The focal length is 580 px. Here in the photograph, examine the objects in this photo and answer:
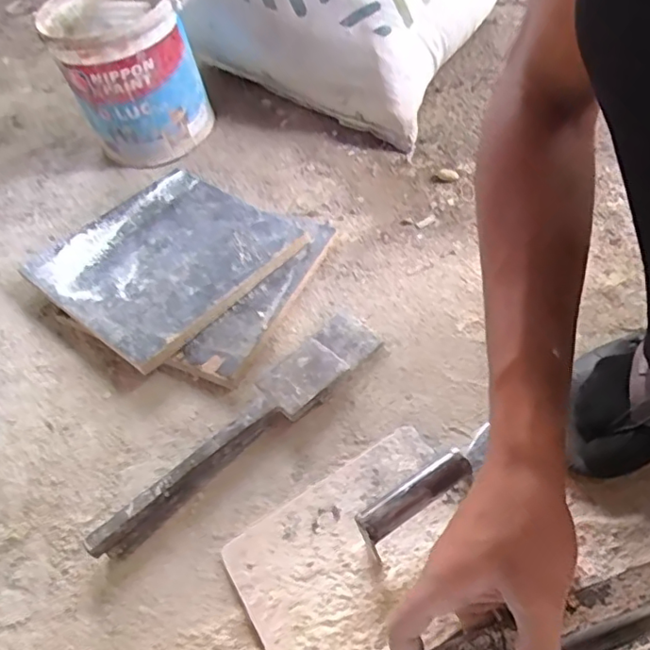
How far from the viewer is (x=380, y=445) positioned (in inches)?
21.03

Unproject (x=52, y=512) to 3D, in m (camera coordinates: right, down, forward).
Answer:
(-0.246, 0.170, 0.526)

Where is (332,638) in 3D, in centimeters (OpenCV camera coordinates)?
(0.6, 23.6, 42.8)

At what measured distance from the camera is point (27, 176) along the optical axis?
2.764ft

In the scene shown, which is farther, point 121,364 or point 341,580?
point 121,364

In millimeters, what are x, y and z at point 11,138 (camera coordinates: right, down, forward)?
(-472, -281, 893)

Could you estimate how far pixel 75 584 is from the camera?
489 mm

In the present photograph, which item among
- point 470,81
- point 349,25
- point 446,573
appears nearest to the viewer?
point 446,573

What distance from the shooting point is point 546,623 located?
11.08 inches

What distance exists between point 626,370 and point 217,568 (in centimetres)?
40.5

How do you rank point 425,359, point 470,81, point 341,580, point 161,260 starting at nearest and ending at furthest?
point 341,580 < point 425,359 < point 161,260 < point 470,81

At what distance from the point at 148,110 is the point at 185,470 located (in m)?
0.501

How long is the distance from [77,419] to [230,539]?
204mm

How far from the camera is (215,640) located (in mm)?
453

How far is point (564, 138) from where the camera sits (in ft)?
1.172

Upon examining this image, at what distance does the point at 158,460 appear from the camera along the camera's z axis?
550 millimetres

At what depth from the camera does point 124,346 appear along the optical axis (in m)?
0.596

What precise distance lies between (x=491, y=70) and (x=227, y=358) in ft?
2.152

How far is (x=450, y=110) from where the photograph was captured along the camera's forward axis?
2.805 ft

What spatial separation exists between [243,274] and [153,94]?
0.310 metres

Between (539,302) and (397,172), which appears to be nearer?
(539,302)

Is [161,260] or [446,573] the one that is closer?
[446,573]

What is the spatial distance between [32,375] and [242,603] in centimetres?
33.2
